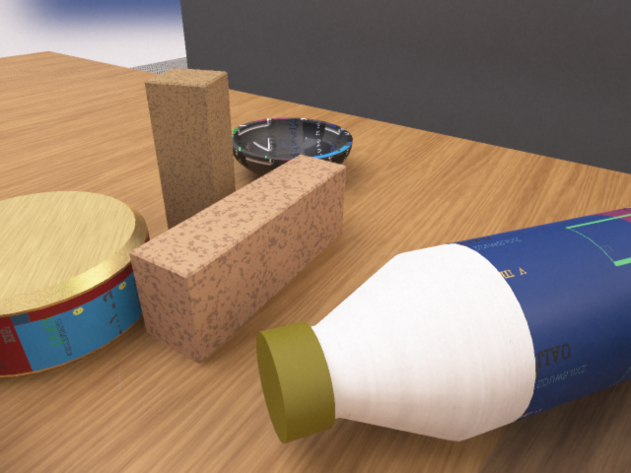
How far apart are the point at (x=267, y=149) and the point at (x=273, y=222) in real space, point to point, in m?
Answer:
about 0.161 meters
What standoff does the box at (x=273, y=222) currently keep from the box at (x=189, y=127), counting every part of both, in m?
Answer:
about 0.018 meters
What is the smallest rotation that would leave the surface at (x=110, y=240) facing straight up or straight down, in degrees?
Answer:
about 0 degrees
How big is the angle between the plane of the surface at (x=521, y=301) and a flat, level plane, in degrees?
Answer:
about 30 degrees
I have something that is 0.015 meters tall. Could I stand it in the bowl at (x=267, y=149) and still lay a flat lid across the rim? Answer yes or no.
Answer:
yes
